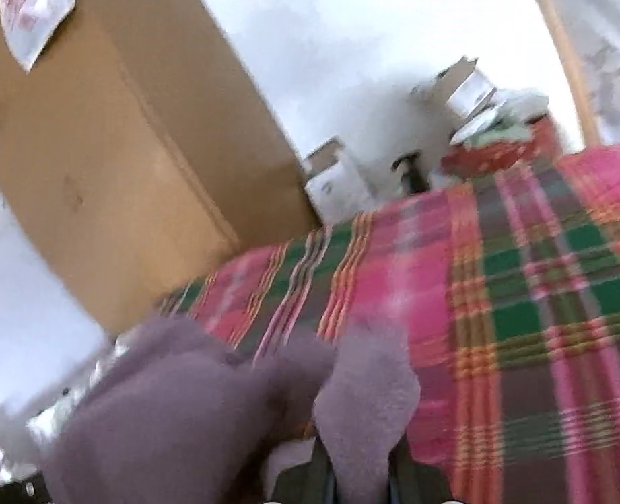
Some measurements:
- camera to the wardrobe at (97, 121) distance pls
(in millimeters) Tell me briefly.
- The range from the camera to the wardrobe at (97, 121) is 965 mm.
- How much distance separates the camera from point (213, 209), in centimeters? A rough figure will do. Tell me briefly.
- From the lens, point (213, 209) is about 104 cm away.
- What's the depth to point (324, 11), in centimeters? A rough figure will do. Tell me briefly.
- Point (324, 11) is at a depth of 120 cm.
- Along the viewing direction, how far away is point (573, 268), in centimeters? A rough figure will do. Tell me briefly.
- Point (573, 268) sits 27 cm from the camera.
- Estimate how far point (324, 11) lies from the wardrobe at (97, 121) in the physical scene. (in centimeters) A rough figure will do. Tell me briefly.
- The actual distance between the wardrobe at (97, 121) and point (324, 11) is close to 77 cm.
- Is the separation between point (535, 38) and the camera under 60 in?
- yes
